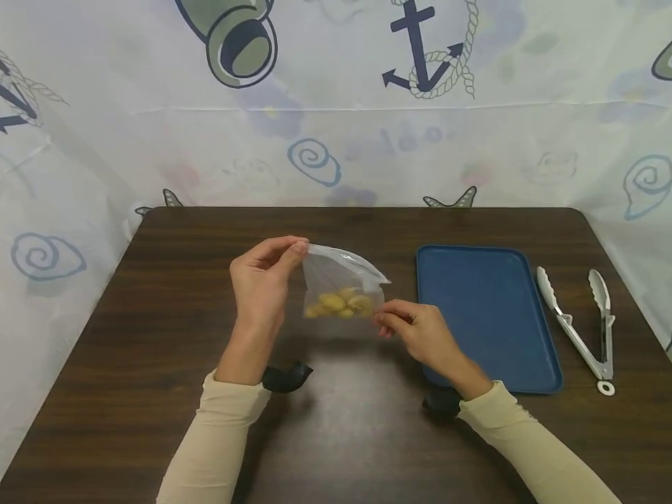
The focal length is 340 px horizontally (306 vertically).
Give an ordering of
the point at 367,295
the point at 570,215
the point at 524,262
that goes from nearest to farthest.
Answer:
the point at 367,295, the point at 524,262, the point at 570,215

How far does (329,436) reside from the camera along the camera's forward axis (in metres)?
0.492

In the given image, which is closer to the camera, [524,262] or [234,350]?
[234,350]

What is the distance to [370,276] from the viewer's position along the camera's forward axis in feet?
1.367

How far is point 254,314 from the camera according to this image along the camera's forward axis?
14.27 inches

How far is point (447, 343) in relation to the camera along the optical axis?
43.2 centimetres

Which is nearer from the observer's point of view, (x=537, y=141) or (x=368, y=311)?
(x=368, y=311)

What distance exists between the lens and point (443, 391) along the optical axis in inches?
19.94

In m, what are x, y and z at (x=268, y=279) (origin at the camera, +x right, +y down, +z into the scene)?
(-0.074, 0.033, 0.374)

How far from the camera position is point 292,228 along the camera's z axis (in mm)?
837

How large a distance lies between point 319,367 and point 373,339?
0.346ft

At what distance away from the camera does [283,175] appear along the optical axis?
0.714 metres

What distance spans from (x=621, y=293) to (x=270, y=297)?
0.660 m

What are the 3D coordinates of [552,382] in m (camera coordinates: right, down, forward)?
(0.344, 0.230, 0.519)

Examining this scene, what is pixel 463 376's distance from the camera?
1.356 feet

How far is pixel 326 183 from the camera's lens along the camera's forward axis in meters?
0.734

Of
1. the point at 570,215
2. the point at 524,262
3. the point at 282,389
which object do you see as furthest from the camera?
the point at 570,215

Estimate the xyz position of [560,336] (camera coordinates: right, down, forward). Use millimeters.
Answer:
(387, 160, 561)

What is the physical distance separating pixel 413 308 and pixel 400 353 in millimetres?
151

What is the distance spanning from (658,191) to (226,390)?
30.06 inches

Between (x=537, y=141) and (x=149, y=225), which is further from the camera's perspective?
(x=149, y=225)

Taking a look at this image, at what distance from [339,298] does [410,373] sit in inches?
8.08

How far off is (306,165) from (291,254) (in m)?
0.350
